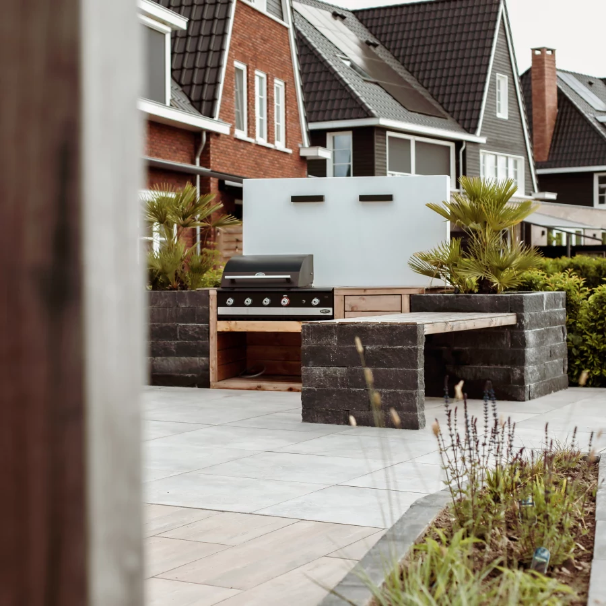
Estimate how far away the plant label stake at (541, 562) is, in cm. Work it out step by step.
Edge pixels: (544, 547), (537, 571)
True size ≈ 8.4 cm
Apparent size = √((544 − 537)² + (571 − 547)²) = 25 px
Focal length ≈ 900 px
Distance from the camera = focal length × true size ÷ apparent size = 900 × 8.4 ÷ 25 = 302.4 cm
